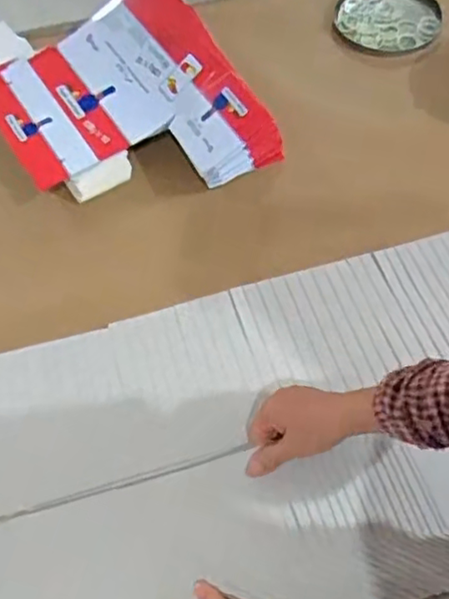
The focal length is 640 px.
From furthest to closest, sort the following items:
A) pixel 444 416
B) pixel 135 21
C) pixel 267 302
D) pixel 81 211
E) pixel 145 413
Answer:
pixel 135 21 > pixel 81 211 > pixel 267 302 > pixel 145 413 > pixel 444 416

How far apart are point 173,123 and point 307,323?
1.092 feet

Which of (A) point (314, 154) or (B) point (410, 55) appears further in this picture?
(B) point (410, 55)

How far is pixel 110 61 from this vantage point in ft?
3.051

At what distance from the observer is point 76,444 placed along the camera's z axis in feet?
2.191

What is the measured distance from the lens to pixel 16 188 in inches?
34.13

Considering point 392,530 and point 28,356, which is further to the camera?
point 28,356

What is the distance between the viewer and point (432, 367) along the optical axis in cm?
52.5

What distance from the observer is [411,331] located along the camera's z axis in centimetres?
73.3

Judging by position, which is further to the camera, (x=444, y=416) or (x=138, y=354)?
(x=138, y=354)

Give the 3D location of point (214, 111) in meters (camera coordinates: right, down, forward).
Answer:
(-0.012, -0.241, 0.821)

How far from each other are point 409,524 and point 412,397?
149 millimetres

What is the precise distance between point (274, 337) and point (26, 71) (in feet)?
1.812

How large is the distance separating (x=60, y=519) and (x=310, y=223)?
0.456 meters

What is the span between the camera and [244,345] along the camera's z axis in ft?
2.323

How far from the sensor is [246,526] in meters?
0.601

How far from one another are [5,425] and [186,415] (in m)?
0.189

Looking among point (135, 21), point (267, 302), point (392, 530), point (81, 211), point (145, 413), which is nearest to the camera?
point (392, 530)

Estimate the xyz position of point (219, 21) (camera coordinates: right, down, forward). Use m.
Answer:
(-0.006, -0.447, 1.031)

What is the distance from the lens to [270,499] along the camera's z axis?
0.608 metres

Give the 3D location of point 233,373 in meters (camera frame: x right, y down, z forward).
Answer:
(0.010, 0.080, 0.690)

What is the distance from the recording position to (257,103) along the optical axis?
2.635 ft

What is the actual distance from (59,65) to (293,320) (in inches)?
20.94
